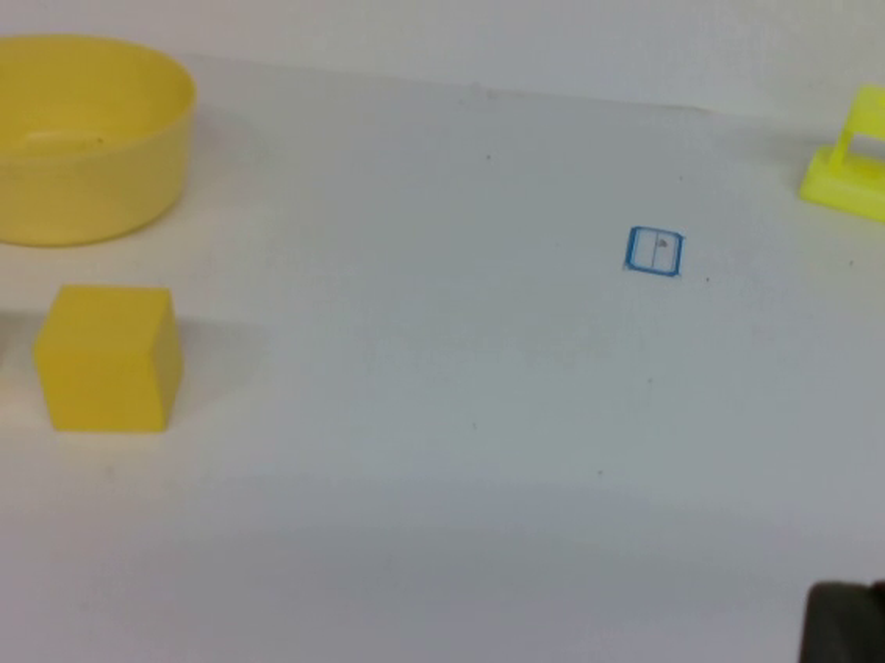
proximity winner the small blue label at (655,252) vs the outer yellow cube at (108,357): The outer yellow cube.
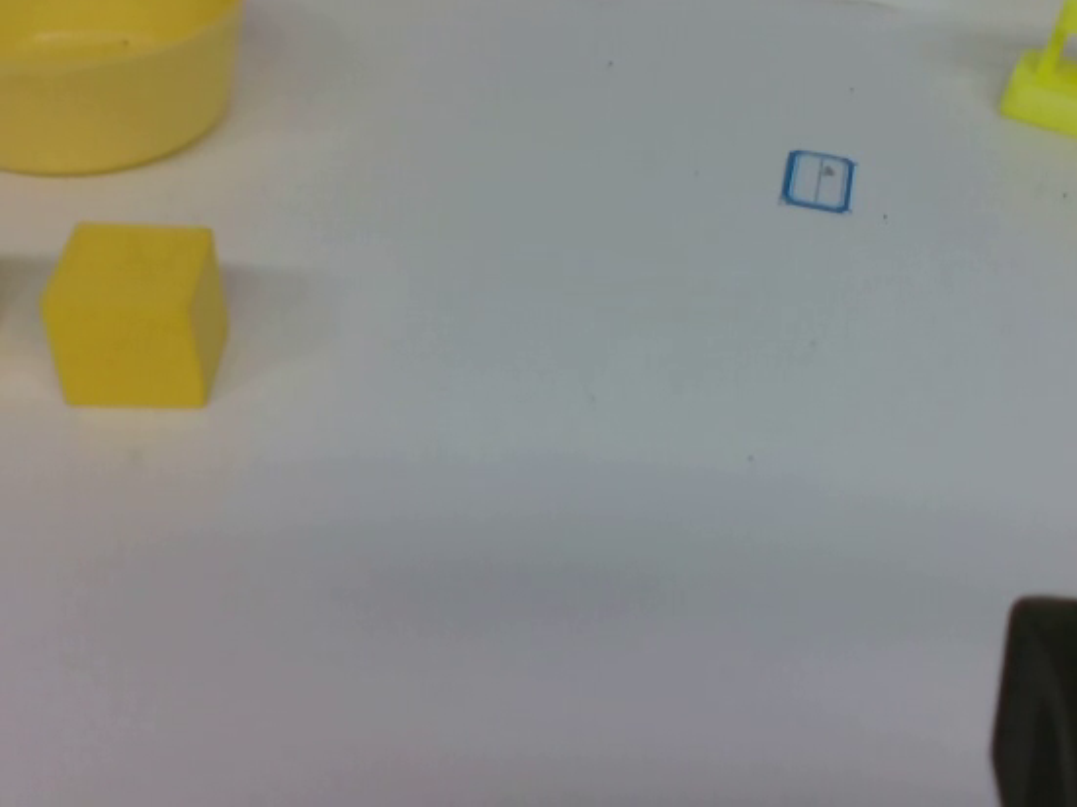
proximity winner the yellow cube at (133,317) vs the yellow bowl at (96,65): The yellow cube.
